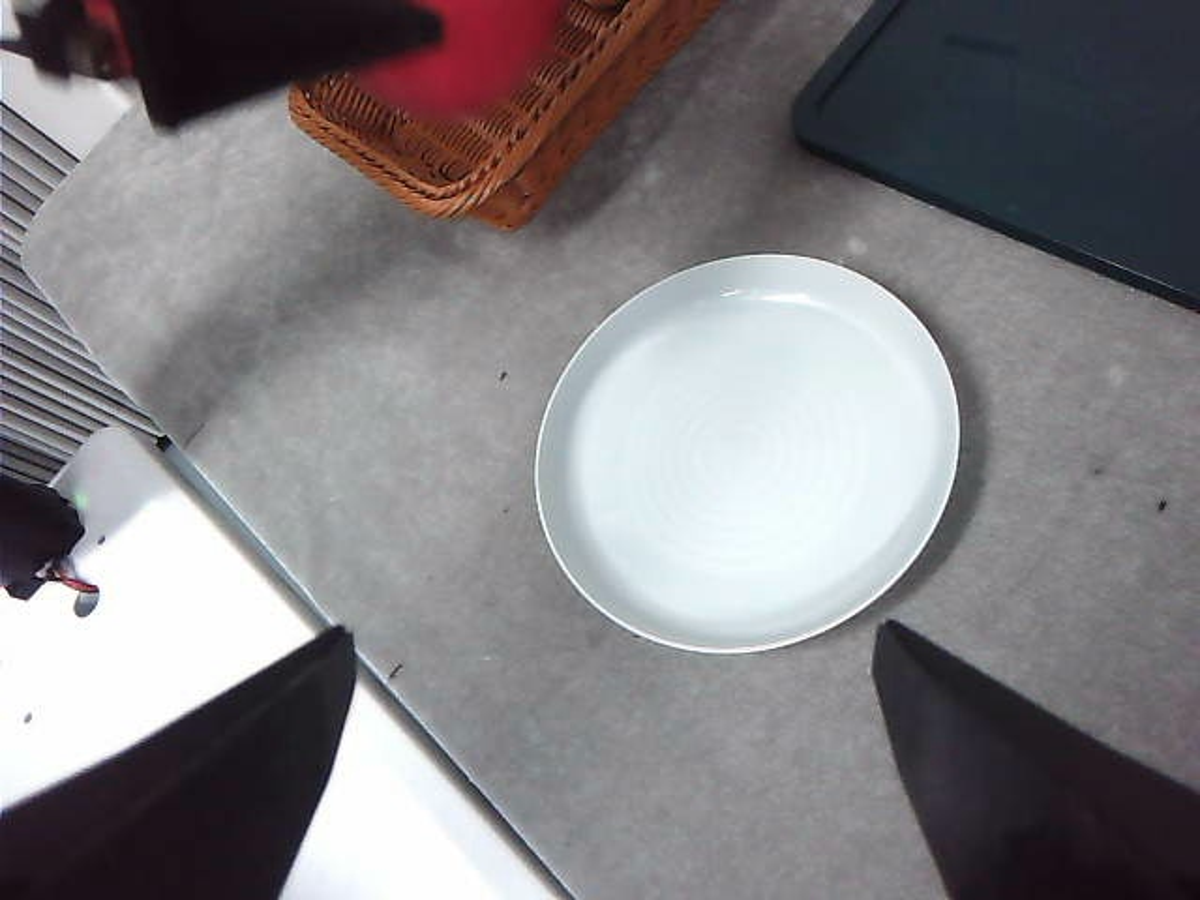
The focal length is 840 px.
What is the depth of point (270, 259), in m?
0.56
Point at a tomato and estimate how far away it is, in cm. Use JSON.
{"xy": [469, 45], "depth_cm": 26.4}
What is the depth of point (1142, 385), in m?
0.33
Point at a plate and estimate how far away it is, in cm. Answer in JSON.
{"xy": [750, 450], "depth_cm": 37.6}
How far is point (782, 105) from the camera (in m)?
0.45
